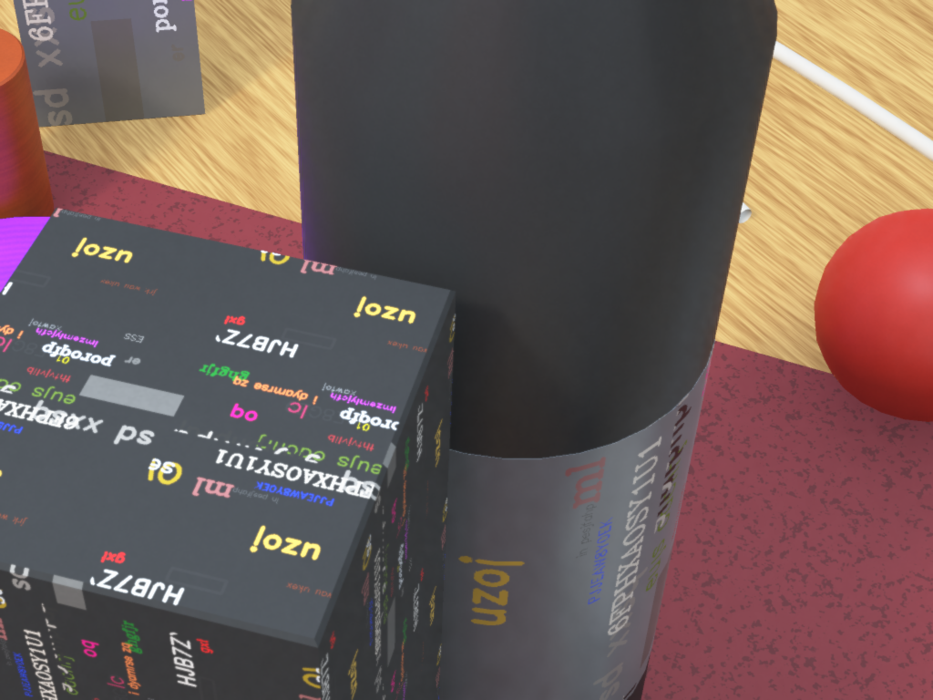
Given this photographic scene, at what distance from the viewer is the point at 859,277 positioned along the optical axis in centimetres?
51.4

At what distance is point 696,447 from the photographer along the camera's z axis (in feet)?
1.75

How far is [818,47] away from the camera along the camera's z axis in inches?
27.22

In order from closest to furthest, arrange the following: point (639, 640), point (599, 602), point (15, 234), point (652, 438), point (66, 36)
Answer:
1. point (652, 438)
2. point (599, 602)
3. point (639, 640)
4. point (15, 234)
5. point (66, 36)

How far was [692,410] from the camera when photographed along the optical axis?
34.9 centimetres

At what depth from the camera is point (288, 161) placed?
2.063ft

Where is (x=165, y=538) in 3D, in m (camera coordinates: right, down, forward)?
(-0.044, 0.028, 0.244)

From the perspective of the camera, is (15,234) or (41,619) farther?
(15,234)

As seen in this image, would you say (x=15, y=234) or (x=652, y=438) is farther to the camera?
(x=15, y=234)

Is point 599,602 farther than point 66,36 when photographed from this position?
No

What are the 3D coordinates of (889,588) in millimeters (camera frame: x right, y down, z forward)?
(127, 72, 498)

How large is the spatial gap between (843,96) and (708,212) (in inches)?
15.27

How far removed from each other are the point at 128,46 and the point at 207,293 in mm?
362

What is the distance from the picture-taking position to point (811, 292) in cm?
58.9

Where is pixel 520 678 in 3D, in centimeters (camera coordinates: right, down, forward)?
(1.3, 7.6, 38.3)

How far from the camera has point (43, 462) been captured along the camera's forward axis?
254mm

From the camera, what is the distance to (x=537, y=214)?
280mm

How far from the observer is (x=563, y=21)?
0.864ft

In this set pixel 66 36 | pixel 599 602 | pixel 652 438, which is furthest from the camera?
pixel 66 36

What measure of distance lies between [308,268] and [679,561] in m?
0.25

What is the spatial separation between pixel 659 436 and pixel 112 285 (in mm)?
119

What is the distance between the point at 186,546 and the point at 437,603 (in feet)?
0.35

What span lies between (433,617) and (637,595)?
0.205 ft
